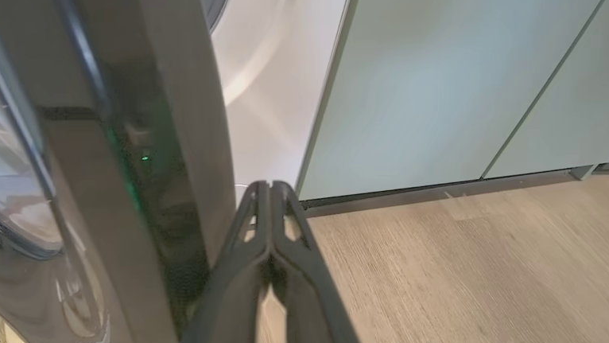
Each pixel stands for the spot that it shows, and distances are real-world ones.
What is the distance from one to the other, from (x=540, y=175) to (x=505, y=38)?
0.60 meters

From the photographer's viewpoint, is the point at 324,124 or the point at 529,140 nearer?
the point at 324,124

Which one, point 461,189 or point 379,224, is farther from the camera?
point 461,189

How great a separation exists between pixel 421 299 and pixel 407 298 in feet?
0.08

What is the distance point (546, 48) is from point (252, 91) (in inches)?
19.07

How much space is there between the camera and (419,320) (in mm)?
695

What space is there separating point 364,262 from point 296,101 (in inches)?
14.53

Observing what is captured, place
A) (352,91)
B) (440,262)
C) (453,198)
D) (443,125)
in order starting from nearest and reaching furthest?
(352,91) < (443,125) < (440,262) < (453,198)

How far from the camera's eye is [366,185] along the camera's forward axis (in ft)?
2.44

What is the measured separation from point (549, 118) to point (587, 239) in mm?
323

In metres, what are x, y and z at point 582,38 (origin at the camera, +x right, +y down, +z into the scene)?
(0.455, -0.218, 0.646)

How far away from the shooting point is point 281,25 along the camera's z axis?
17.41 inches

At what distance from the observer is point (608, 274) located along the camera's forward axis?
2.827 ft

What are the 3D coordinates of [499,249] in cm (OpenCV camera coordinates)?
(40.1, 15.9, 85.4)

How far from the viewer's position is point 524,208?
0.96 meters

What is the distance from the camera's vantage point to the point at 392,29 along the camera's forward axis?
0.49 metres

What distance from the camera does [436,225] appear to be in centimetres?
86.7

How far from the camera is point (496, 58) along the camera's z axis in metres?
0.60

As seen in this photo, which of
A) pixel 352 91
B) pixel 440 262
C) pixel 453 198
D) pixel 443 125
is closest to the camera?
pixel 352 91

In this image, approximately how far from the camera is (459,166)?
808 millimetres

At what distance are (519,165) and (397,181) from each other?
32.1cm

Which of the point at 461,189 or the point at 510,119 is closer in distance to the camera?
the point at 510,119

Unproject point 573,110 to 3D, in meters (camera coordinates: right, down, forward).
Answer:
(0.533, -0.122, 0.799)
